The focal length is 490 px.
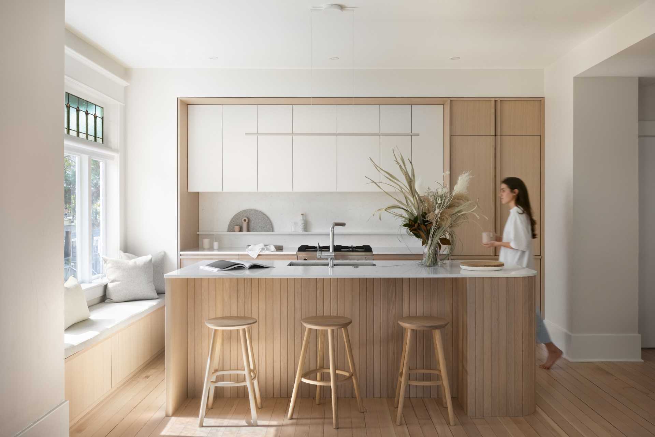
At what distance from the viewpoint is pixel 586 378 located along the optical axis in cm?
386

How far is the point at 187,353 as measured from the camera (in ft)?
11.2

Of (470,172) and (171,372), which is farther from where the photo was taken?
(470,172)

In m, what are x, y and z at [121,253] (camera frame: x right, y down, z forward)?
(-1.99, 0.34, 4.71)

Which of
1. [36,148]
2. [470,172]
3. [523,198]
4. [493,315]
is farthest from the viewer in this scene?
[470,172]

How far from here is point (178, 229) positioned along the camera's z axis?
197 inches

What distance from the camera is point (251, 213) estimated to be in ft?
18.8

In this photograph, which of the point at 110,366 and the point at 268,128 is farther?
the point at 268,128

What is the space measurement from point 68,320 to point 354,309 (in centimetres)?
200

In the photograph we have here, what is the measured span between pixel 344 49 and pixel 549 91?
2.13m

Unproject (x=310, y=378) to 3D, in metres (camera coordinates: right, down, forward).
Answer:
(-0.12, 1.11, 3.40)

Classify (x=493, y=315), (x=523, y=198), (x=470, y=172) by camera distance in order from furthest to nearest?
(x=470, y=172)
(x=523, y=198)
(x=493, y=315)

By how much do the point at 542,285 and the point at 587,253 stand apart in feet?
2.55

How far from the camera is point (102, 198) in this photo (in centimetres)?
480

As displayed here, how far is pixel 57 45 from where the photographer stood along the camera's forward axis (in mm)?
2709

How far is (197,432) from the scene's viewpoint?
2.86m

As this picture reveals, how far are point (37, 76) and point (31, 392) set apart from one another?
63.1 inches

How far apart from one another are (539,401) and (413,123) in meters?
3.02

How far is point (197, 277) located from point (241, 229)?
2620 millimetres

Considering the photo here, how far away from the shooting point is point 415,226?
3.39 meters

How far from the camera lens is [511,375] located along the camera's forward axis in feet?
10.1

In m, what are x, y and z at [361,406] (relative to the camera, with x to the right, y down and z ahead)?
(0.22, 1.20, 3.12)
